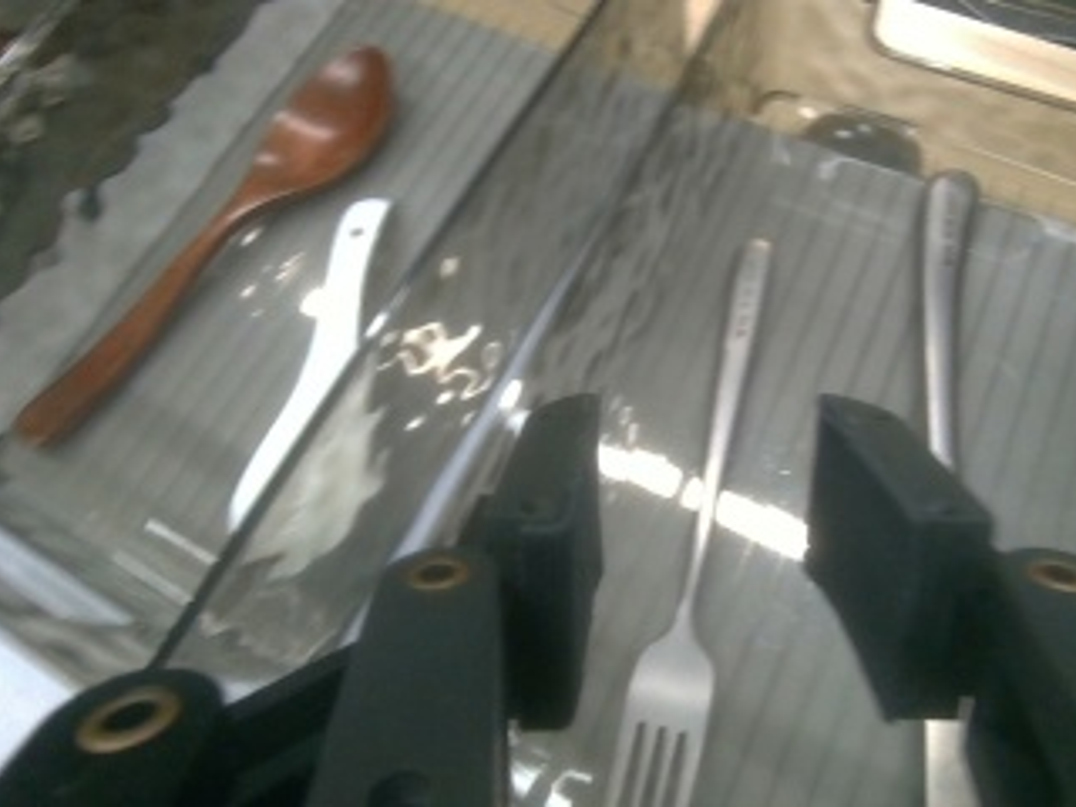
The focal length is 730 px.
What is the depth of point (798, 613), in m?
0.214
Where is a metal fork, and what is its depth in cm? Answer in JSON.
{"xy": [674, 677], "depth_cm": 21.0}
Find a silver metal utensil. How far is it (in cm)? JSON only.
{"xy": [953, 193], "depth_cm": 25.0}
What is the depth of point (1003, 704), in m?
0.065
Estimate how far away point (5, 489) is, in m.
0.247
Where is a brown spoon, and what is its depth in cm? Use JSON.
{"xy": [327, 126], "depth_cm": 25.7}
